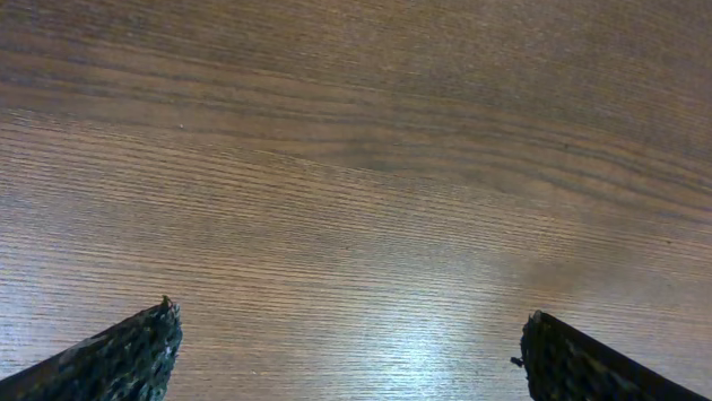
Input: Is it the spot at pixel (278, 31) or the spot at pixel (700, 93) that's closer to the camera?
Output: the spot at pixel (278, 31)
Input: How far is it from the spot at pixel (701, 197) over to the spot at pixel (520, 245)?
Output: 139 mm
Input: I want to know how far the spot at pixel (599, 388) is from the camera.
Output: 70 mm
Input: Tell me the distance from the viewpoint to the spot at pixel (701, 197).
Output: 238 mm
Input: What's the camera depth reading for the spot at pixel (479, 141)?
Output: 193 mm
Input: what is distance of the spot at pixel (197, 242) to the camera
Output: 167 mm
